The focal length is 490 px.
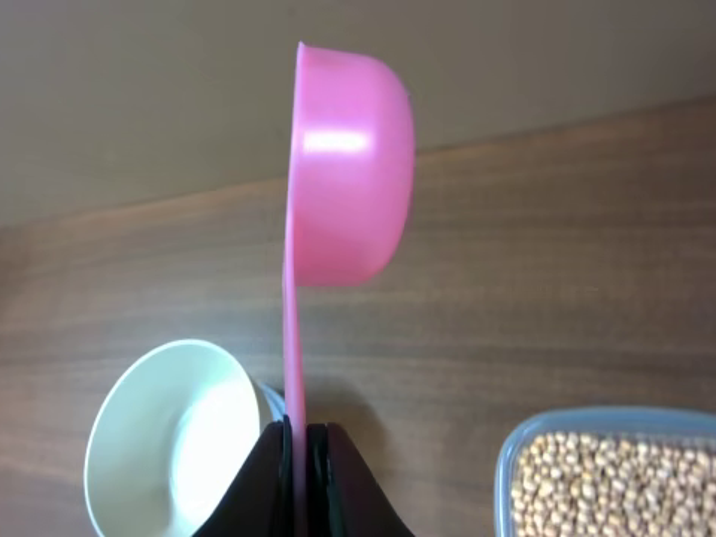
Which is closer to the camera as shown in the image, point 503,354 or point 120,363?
point 503,354

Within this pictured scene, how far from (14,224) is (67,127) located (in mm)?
352

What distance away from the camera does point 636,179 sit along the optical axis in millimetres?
442

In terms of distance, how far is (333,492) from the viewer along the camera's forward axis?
0.228 ft

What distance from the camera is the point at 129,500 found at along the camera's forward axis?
386 millimetres

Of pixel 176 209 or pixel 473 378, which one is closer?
pixel 473 378

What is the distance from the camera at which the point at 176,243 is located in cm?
61.6

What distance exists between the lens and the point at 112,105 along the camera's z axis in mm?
507

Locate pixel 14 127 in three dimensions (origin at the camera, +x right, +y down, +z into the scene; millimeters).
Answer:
(-426, -175, 553)

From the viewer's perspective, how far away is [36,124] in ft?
1.786

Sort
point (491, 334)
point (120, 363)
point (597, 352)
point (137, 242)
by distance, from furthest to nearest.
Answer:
1. point (137, 242)
2. point (120, 363)
3. point (491, 334)
4. point (597, 352)

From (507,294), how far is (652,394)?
125 millimetres

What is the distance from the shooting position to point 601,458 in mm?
307

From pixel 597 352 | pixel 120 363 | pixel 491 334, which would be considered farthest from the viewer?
pixel 120 363

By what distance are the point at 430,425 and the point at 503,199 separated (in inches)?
8.78

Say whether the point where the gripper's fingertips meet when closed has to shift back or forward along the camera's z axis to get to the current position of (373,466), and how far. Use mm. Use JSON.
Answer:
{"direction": "forward", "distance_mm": 310}

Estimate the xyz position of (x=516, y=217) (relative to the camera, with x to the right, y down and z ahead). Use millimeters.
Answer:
(145, -48, 465)

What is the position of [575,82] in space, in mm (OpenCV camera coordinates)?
(190, -164, 447)

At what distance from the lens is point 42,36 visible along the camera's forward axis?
0.432m

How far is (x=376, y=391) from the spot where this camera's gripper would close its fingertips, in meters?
0.348

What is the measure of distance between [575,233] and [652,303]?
82 mm

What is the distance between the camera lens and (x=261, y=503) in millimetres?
62

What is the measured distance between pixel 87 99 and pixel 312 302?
33.5cm

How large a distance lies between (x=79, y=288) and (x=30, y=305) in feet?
0.336

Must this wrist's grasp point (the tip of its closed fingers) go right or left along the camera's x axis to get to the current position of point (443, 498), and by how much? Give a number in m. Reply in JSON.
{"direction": "right", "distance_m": 0.075}

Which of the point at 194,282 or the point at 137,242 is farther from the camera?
the point at 137,242

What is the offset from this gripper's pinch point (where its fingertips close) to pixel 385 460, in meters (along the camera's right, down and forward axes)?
(0.032, 0.124, 0.309)
